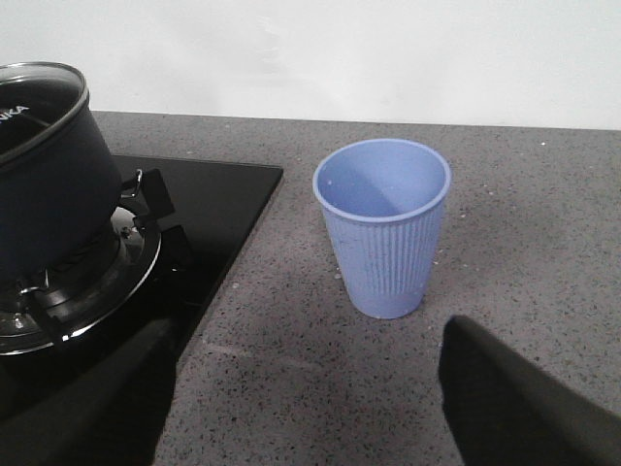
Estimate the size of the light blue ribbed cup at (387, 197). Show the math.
Real size ≈ 11.6 cm
Edge pixels: (368, 139), (421, 299)
Size in pixels = √((421 - 368)² + (299 - 139)²) = 169 px
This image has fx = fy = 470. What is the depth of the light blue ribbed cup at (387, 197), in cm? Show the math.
Distance = focal length × real size / size in pixels = 470 × 11.6 / 169 = 32.3 cm
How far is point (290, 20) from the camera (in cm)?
48.6
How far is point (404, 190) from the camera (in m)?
0.326
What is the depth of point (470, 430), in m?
0.097
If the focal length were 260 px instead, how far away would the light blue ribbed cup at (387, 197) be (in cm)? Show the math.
Distance = focal length × real size / size in pixels = 260 × 11.6 / 169 = 17.8 cm
